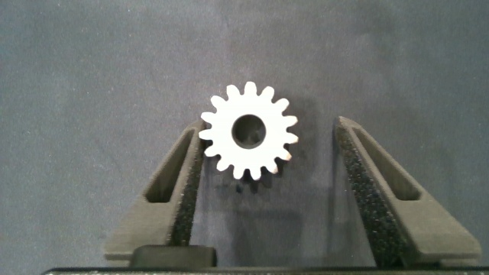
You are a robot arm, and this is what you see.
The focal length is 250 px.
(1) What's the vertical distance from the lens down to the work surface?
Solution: The camera is at 0.129 m.
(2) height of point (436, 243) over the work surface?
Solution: It's 0.066 m up.
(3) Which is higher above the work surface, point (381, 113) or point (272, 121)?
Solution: Point (272, 121) is higher.
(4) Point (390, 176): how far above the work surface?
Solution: It's 0.038 m up.
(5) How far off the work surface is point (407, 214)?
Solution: Its height is 0.058 m.
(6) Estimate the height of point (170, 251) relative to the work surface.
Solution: Its height is 0.070 m.
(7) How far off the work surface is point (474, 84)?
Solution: Its height is 0.000 m.
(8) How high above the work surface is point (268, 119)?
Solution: It's 0.024 m up.
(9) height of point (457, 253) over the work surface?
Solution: Its height is 0.068 m.
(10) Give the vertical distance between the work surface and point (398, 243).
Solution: It's 0.060 m up.
